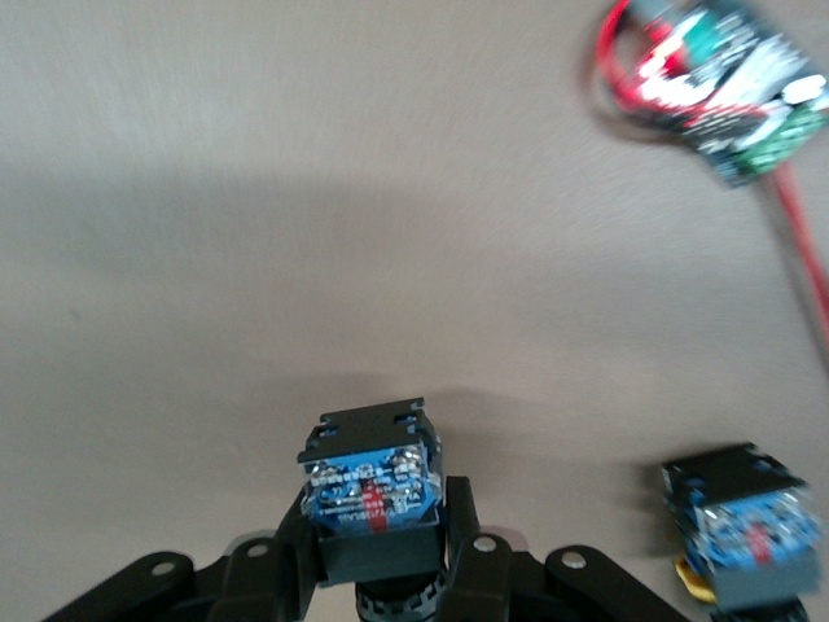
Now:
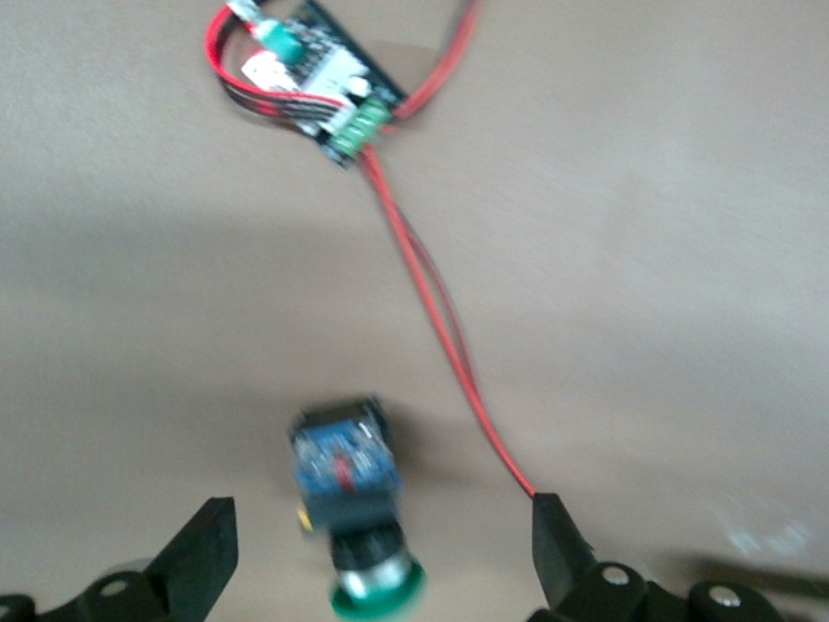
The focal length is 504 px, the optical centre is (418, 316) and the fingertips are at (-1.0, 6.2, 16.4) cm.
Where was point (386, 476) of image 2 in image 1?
[810, 547]
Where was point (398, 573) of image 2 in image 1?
out of view
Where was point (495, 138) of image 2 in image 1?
out of view
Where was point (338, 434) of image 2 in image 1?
[760, 504]
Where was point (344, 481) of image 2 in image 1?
[760, 552]
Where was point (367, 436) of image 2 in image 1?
[795, 506]
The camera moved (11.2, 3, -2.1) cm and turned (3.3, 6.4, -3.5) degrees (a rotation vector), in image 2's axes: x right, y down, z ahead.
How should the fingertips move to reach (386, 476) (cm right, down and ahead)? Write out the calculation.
Match in image 1: (810, 547)
Lens distortion: small
Without the rotation = (810, 547) rotated by (-3.3, -6.4, 3.5) degrees = (721, 585)
Disparity in x = 721 - 386 = 335 px
Pixels from centre = 721 - 418 = 303 px
Depth = (focal length * move right - pixels from centre * move ahead) / disparity = (504 * 11.2 - 303 * (-2.1)) / 335 = (5644.8 - (-636.3)) / 335 = 6281.1 / 335 = 18.7 cm
Right of the camera = (x - centre x) * depth / focal length = (386 - 418) * 18.7 / 504 = -1.2 cm
Down from the camera = (y - centre y) * depth / focal length = (476 - 316) * 18.7 / 504 = 5.9 cm
Offset = (right, down, depth) - fingertips = (-1.2, 5.9, 18.7) - (-1.0, 6.2, 16.4) = (-0.2, -0.3, 2.3) cm
Would the fingertips close on that exact spot? no
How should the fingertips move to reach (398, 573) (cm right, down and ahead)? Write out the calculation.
Match in image 1: out of view, so can't triangulate
Depth ≈ 19.3 cm
Right of the camera = (x - centre x) * depth / focal length = (398 - 418) * 19.3 / 504 = -0.8 cm
Down from the camera = (y - centre y) * depth / focal length = (573 - 316) * 19.3 / 504 = 9.8 cm
Offset = (right, down, depth) - fingertips = (-0.8, 9.8, 19.3) - (-1.0, 6.2, 16.4) = (0.2, 3.6, 2.9) cm
Would the fingertips close on that exact spot? no
